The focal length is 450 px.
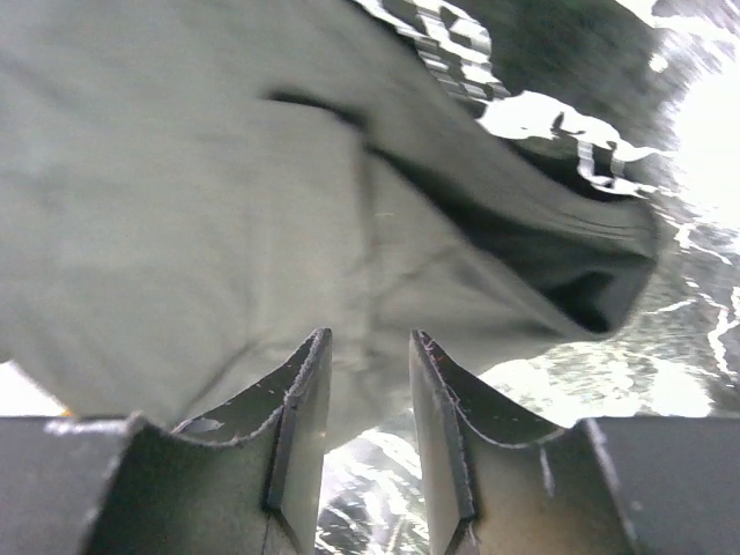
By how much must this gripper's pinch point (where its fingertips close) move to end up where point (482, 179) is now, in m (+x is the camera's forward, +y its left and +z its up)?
(0.025, -0.043, 0.059)

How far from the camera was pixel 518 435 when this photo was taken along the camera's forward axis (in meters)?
0.068

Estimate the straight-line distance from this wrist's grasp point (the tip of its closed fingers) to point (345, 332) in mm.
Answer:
108

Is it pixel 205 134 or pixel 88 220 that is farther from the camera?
pixel 88 220

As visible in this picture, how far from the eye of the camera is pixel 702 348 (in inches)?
6.97

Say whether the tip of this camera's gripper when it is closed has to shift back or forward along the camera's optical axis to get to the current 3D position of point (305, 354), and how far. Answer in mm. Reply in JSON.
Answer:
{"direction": "back", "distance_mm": 29}

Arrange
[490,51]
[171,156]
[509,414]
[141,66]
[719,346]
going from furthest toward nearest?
[171,156] → [141,66] → [719,346] → [490,51] → [509,414]

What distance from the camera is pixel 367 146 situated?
18.6cm

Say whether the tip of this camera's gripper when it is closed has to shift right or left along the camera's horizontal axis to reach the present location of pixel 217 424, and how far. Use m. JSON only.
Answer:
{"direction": "left", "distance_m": 0.024}

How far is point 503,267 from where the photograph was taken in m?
0.192

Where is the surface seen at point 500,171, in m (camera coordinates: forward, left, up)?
(0.170, -0.047, 0.042)

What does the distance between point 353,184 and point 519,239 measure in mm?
74

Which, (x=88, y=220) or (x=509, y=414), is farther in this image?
(x=88, y=220)

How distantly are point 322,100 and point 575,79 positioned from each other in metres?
0.094

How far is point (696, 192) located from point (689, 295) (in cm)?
4.1

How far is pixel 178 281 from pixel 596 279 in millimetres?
245

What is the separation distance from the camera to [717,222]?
0.492 ft

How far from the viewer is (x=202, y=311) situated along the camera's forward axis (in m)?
0.302

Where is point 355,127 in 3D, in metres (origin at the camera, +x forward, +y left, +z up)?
(0.183, 0.008, 0.063)

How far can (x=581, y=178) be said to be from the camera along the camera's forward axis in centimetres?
16.0

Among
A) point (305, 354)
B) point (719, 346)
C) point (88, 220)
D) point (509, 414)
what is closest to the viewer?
point (509, 414)

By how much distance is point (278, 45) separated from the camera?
6.95 inches

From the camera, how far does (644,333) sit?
18.4 cm

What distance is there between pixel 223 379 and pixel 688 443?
1.130 feet

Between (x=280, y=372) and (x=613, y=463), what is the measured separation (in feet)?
0.279

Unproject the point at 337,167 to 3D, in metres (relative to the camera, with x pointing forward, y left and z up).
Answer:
(0.197, 0.016, 0.050)

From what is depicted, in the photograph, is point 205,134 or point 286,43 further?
point 205,134
